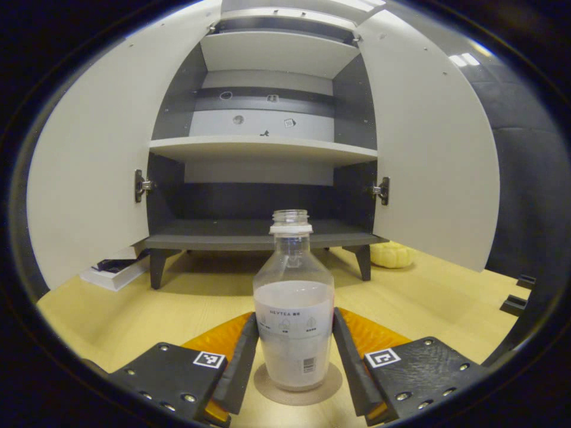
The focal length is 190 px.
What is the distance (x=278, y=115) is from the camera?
55.5 cm

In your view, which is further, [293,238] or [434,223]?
[434,223]

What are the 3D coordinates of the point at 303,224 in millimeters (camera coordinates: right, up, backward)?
(11, -7, -112)

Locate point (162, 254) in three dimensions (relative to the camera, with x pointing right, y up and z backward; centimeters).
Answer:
(-24.3, -9.0, -31.2)

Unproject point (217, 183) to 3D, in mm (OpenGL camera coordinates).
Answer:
(-200, 101, -528)

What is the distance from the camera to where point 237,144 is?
0.32m

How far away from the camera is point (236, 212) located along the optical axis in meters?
0.55

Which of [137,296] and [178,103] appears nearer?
[137,296]

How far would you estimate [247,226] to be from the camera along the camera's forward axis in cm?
44.9

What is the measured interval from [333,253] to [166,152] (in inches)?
21.66

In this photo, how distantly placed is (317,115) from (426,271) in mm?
669

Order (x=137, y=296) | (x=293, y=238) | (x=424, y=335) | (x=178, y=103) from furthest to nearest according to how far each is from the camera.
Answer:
(x=178, y=103), (x=137, y=296), (x=424, y=335), (x=293, y=238)

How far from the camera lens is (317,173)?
1.918ft

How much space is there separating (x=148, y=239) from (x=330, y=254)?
0.49 metres

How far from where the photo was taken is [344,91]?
488 millimetres

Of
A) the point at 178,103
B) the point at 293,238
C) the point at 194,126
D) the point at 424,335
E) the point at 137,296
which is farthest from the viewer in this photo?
the point at 194,126

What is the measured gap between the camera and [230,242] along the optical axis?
31.1 centimetres

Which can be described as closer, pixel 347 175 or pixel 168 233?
pixel 168 233

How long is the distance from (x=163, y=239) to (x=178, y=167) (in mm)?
258

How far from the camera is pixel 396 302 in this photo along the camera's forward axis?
0.965 feet

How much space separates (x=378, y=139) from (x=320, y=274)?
382mm

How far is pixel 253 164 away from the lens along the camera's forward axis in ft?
1.78

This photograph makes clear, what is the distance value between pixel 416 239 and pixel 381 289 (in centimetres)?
16.6
